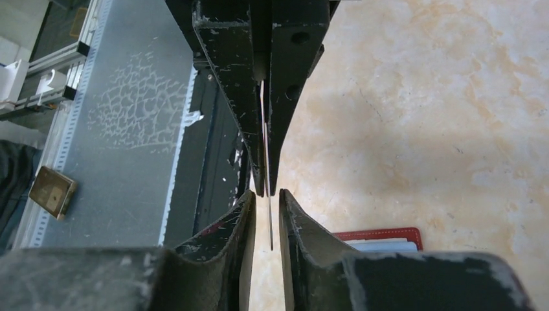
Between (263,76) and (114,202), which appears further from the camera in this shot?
(114,202)

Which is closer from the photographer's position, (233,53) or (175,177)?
(233,53)

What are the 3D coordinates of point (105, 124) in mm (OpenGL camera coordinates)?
(-341, 66, -560)

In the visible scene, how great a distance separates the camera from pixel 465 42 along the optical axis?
0.280 m

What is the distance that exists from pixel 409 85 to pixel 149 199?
395 mm

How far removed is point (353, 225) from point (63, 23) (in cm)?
425.9

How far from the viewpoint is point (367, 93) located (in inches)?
12.49

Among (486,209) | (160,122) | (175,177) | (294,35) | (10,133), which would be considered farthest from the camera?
(10,133)

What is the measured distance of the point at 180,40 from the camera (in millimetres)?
513

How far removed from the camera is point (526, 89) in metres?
0.245

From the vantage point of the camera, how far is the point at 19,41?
352.7 centimetres

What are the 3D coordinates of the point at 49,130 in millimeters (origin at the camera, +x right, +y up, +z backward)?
(-557, 67, -684)

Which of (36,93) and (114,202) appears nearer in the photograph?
(114,202)

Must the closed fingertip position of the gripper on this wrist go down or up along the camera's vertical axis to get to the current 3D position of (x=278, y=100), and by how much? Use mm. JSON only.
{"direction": "up", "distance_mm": 49}

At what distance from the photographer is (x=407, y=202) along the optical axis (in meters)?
0.268

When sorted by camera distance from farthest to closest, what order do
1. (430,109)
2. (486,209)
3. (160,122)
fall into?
(160,122)
(430,109)
(486,209)

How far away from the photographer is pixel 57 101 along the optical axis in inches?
26.35

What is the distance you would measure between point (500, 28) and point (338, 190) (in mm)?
222

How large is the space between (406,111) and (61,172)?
67.5 cm

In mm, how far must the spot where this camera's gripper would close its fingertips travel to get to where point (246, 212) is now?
42

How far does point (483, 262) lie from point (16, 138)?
126.2cm

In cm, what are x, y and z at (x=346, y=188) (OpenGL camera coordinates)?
(7.7, -3.4, -30.0)

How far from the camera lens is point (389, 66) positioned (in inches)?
12.31

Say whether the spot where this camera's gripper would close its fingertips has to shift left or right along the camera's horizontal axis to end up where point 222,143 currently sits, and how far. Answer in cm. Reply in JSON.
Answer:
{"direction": "left", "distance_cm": 7.1}

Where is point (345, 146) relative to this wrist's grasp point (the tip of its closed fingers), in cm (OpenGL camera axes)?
(8.3, 3.3, -16.4)

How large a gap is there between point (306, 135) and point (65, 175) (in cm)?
54.2

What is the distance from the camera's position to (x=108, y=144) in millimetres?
538
